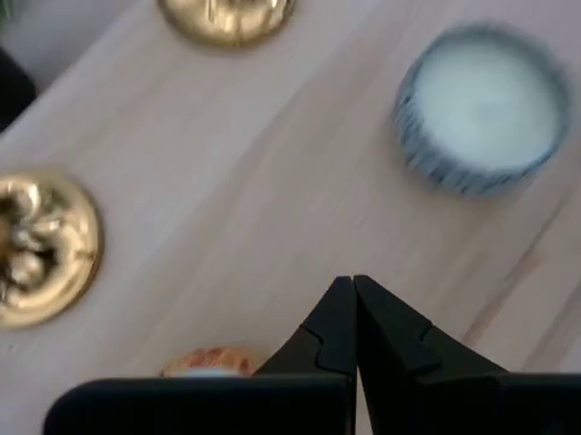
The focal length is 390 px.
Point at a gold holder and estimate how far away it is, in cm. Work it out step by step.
Pixel: (224, 23)
Endpoints: (172, 24), (283, 24)
Apparent span = 283 - 172 = 111 px
Real span ~ 5.1 cm
Depth = focal length * real span / apparent span = 390 * 5.1 / 111 = 17.9 cm
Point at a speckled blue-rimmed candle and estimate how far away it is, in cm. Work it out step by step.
Pixel: (484, 102)
Endpoints: (419, 172), (544, 47)
Apparent span = sqrt((544 - 419)**2 + (172 - 47)**2) = 177 px
Real span ~ 6.6 cm
Depth = focal length * real span / apparent span = 390 * 6.6 / 177 = 14.5 cm
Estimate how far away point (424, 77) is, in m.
0.147
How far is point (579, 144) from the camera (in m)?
0.327
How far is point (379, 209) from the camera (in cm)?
16.8
